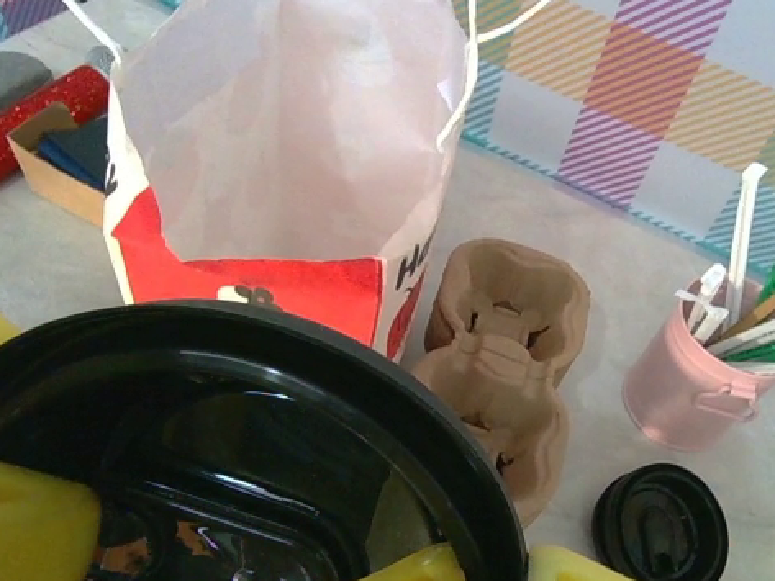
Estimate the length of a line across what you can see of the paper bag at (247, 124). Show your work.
True span ≈ 13.3 cm
Edge pixels: (112, 95), (451, 169)
Span in pixels = √((451 - 112)² + (169 - 95)²) = 347 px
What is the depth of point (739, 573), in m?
0.471
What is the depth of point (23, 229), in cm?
51.8
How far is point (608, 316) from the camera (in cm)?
59.4
